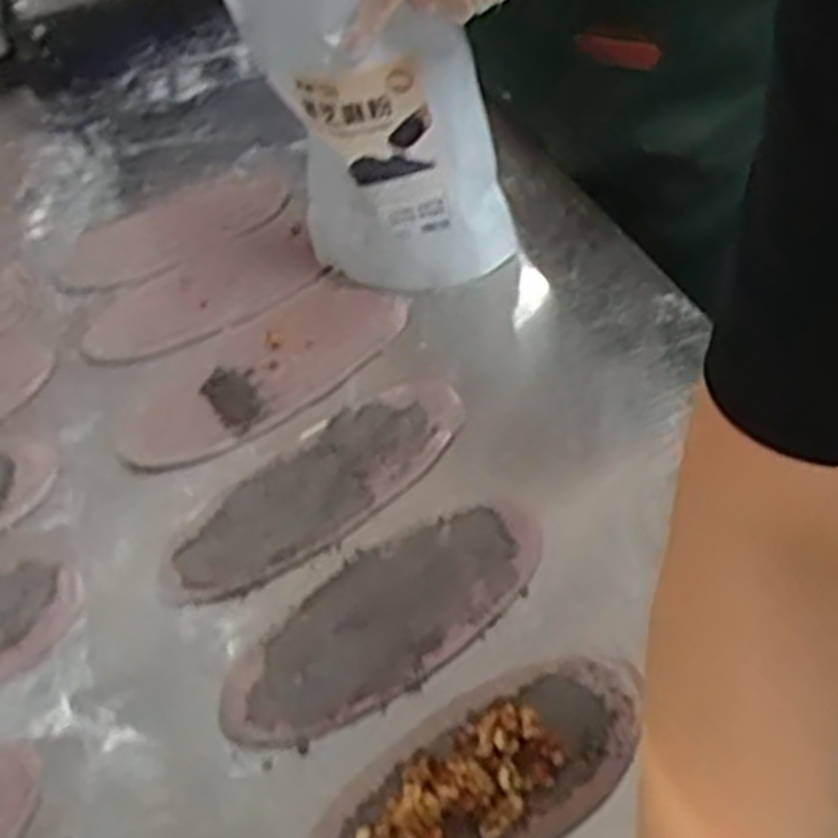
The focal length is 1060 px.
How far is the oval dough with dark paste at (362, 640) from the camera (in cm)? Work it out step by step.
Endpoints: (234, 741), (525, 511)
Real span ≈ 20.6 cm
Span in the image = √((525 − 234)² + (741 − 511)²) = 371 px
Depth = focal length × real span / span in the image = 1060 × 20.6 / 371 = 58.9 cm
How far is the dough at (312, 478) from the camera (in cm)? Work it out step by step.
Endpoints: (167, 595), (457, 394)
Real span ≈ 22.2 cm
Span in the image = √((457 − 167)² + (595 − 394)²) = 353 px
Depth = focal length × real span / span in the image = 1060 × 22.2 / 353 = 66.7 cm
